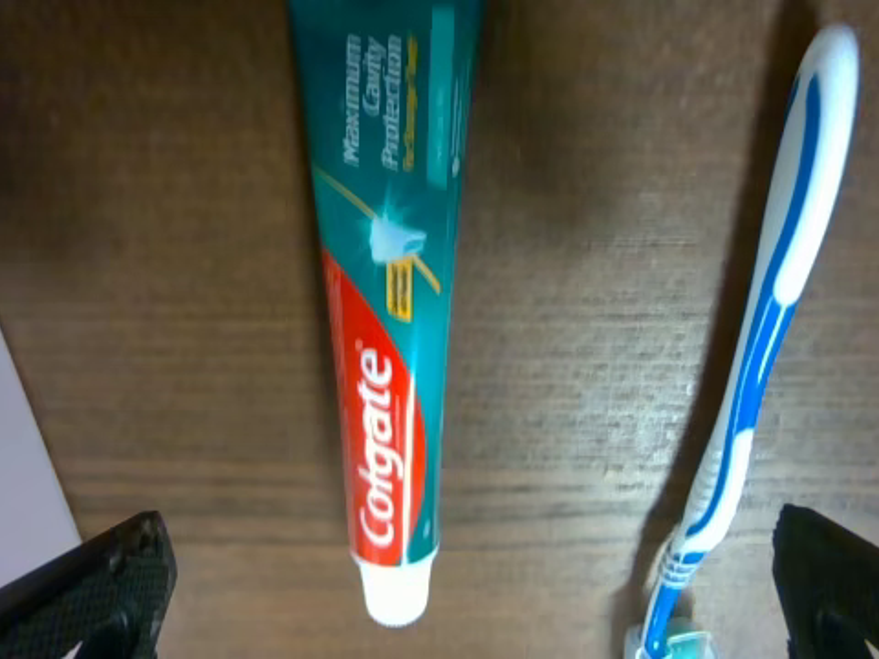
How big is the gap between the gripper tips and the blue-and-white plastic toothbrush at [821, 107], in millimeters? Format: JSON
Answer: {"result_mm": 99}
